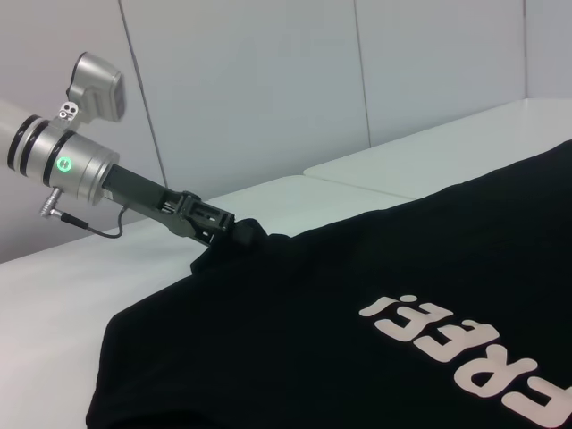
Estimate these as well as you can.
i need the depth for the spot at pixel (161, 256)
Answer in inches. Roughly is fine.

Approx. 25 inches.

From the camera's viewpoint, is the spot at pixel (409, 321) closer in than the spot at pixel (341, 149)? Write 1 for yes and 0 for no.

1

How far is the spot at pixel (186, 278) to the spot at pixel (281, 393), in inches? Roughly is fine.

Approx. 8 inches.

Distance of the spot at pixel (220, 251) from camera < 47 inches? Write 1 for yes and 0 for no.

1

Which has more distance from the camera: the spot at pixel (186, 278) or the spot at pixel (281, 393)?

The spot at pixel (186, 278).

